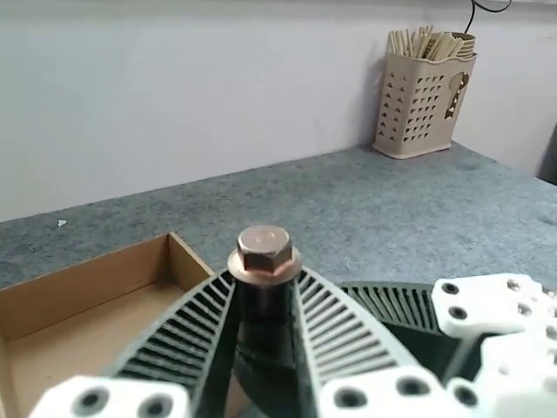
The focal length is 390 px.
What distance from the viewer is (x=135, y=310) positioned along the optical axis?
0.34 meters

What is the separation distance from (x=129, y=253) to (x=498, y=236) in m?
0.42

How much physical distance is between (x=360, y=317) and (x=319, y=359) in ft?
0.05

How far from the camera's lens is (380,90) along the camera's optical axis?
2.132 feet

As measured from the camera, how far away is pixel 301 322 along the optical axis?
0.321 ft

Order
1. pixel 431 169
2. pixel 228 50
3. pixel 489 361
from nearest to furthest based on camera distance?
pixel 489 361
pixel 228 50
pixel 431 169

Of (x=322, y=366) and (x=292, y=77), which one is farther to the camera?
(x=292, y=77)

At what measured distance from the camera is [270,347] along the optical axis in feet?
0.41

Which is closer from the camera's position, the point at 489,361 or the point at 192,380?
the point at 192,380

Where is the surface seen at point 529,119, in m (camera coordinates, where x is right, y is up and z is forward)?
(0.592, 0.207, 0.926)

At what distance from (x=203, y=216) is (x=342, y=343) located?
1.290 ft

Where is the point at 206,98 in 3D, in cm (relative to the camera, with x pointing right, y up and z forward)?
(-8.9, 13.7, 49.3)

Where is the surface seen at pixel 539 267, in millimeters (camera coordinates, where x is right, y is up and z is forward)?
(284, -65, 428)

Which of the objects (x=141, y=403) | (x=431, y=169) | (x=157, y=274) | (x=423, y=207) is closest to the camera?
(x=141, y=403)

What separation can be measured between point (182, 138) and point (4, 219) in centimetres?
21.5

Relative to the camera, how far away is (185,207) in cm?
48.2

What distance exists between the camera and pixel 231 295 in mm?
113

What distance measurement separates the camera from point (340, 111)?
62.6cm

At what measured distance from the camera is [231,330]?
4.30 inches

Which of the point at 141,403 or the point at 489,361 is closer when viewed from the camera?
the point at 141,403

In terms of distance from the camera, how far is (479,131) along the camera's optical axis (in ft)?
2.73

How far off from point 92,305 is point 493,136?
868mm

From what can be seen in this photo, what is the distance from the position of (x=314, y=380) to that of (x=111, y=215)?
1.403 ft
